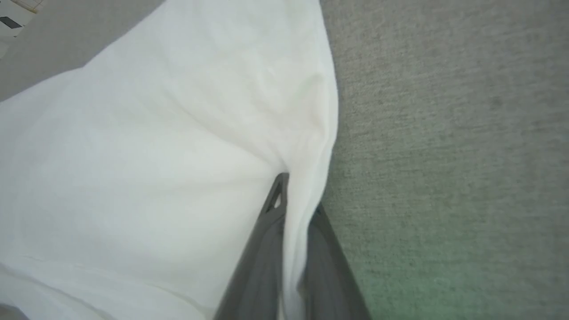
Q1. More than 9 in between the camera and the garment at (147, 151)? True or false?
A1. False.

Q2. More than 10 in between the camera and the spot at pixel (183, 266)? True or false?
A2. False.

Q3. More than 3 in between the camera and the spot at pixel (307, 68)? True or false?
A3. True.

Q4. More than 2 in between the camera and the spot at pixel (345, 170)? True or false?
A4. True.

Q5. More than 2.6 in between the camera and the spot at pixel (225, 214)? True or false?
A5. True.

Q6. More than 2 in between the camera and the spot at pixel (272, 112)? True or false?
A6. True.

